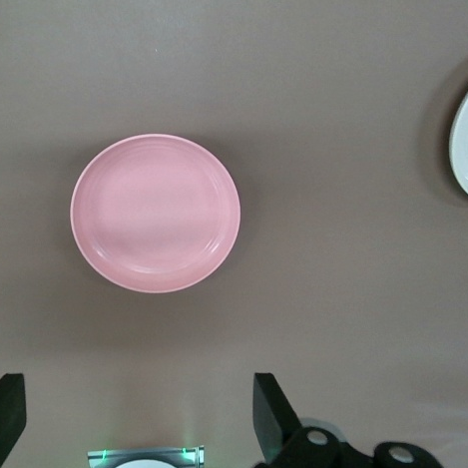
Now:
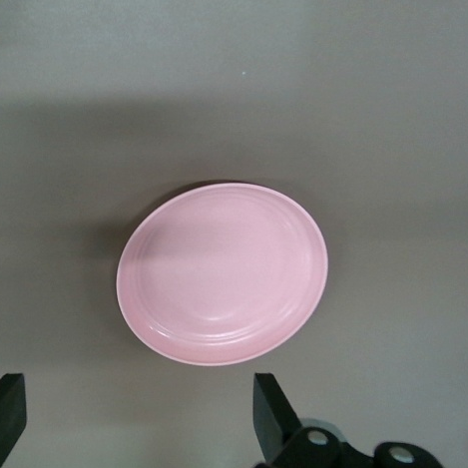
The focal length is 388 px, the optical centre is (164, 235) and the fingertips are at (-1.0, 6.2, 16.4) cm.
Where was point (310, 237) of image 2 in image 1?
[222, 177]
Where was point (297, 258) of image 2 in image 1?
[216, 198]
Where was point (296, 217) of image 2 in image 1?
[207, 160]
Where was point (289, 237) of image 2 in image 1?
[207, 180]
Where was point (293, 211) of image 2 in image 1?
[203, 155]
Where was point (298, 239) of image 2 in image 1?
[214, 181]
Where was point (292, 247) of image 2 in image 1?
[211, 188]
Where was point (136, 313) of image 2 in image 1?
[92, 250]
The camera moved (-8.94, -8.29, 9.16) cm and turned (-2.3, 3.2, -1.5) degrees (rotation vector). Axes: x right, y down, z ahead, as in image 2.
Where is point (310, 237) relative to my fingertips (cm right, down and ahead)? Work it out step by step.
Same point in image 1: (222, 177)
Lens distortion: small
Without the rotation = (222, 177) rotated by (2.3, -3.2, 1.5) degrees = (202, 163)
Shift in x = 202 - 310 = -108 px
Pixels from centre = 202 - 164 = 38 px
Depth = (focal length × move right - pixels from centre × move ahead) / shift = (388 × (-8.94) - 38 × 9.16) / (-108) = (-3468.72 - 348.08) / (-108) = -3816.8 / (-108) = 35.3 cm
Right of the camera = (x - centre x) × depth / focal length = (310 - 164) × 35.3 / 388 = 13.3 cm
Down from the camera = (y - centre y) × depth / focal length = (237 - 235) × 35.3 / 388 = 0.2 cm
From the fingertips = (right, down, depth) - fingertips = (13.3, 0.2, 35.3) - (-1.0, 6.2, 16.4) = (14.3, -6.0, 18.9) cm
Would the fingertips close on that exact spot? no
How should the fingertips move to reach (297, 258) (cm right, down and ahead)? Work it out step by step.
Same point in image 1: (216, 198)
Lens distortion: small
Without the rotation = (216, 198) rotated by (2.3, -3.2, 1.5) degrees = (195, 184)
Shift in x = 195 - 297 = -102 px
Pixels from centre = 195 - 164 = 31 px
Depth = (focal length × move right - pixels from centre × move ahead) / shift = (388 × (-8.94) - 31 × 9.16) / (-102) = (-3468.72 - 283.96) / (-102) = -3752.68 / (-102) = 36.8 cm
Right of the camera = (x - centre x) × depth / focal length = (297 - 164) × 36.8 / 388 = 12.6 cm
Down from the camera = (y - centre y) × depth / focal length = (258 - 235) × 36.8 / 388 = 2.2 cm
From the fingertips = (right, down, depth) - fingertips = (12.6, 2.2, 36.8) - (-1.0, 6.2, 16.4) = (13.6, -4.0, 20.4) cm
Would the fingertips close on that exact spot? no
